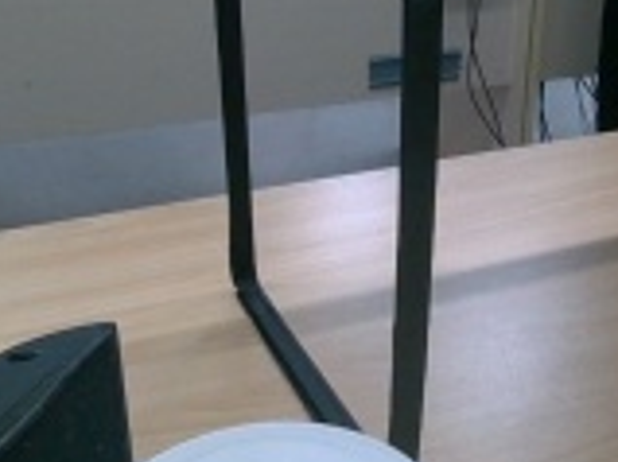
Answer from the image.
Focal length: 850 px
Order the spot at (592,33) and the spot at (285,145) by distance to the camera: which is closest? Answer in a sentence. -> The closer one is the spot at (592,33).
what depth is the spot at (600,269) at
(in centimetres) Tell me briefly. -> About 61.7cm from the camera.
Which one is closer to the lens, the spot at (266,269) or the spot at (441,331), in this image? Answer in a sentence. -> The spot at (441,331) is closer to the camera.
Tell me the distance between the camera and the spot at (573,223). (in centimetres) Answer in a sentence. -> It's about 70.2cm away.
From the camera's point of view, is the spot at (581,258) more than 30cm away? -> yes
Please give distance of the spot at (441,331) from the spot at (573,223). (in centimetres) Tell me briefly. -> roughly 22.2cm
